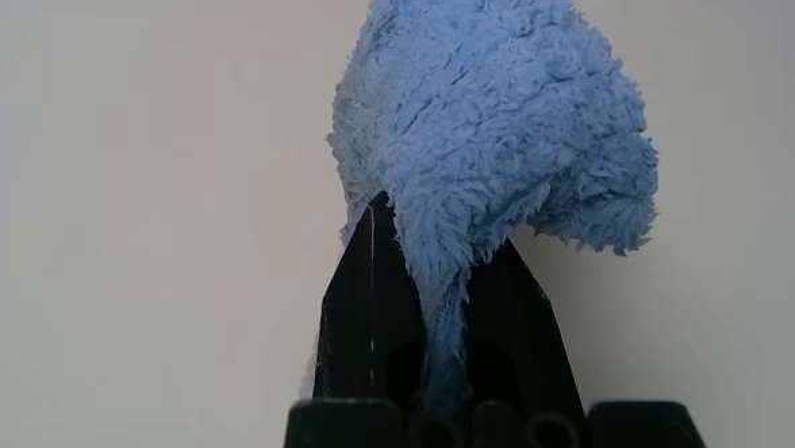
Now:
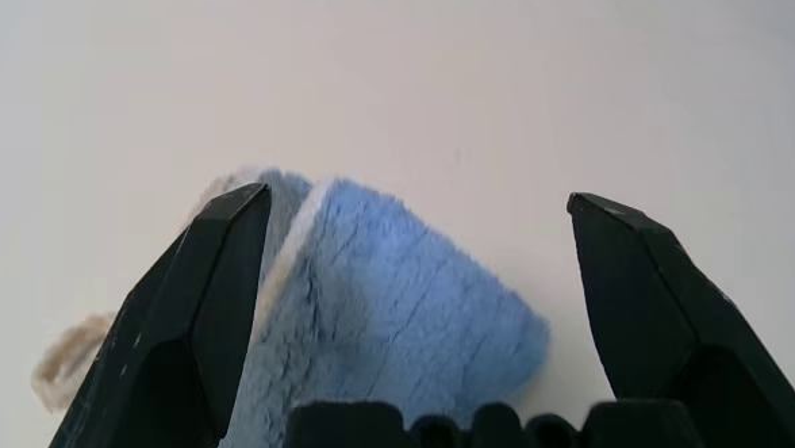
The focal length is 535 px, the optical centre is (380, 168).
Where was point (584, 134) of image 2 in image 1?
[737, 190]
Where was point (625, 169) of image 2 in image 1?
[775, 231]
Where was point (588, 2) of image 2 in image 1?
[767, 34]
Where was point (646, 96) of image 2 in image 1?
out of view
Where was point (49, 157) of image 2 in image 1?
[261, 185]
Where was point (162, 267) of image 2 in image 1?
on the gripper
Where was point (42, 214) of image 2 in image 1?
[259, 235]
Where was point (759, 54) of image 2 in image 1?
out of view
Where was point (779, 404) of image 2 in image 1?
on the gripper
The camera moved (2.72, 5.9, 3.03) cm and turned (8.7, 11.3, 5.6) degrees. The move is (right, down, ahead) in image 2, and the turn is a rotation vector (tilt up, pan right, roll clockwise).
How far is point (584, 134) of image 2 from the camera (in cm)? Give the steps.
Same point in image 1: (737, 190)
Lens distortion: small
Without the rotation = (737, 190) rotated by (-8.7, -11.3, -5.6) degrees = (608, 239)
Parallax in y = 239 - 134 = 105 px
Pixels from centre = 239 - 168 = 71 px
Depth = (focal length * move down - pixels from centre * move ahead) / parallax = (535 * 5.9 - 71 * 3.03) / 105 = (3156.5 - 215.13) / 105 = 2941.37 / 105 = 28.0 cm
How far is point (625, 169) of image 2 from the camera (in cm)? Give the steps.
Same point in image 1: (775, 231)
Lens distortion: small
Without the rotation = (775, 231) rotated by (-8.7, -11.3, -5.6) degrees = (645, 272)
Parallax in y = 272 - 169 = 103 px
Pixels from centre = 272 - 168 = 104 px
Depth = (focal length * move down - pixels from centre * move ahead) / parallax = (535 * 5.9 - 104 * 3.03) / 103 = (3156.5 - 315.12) / 103 = 2841.38 / 103 = 27.6 cm
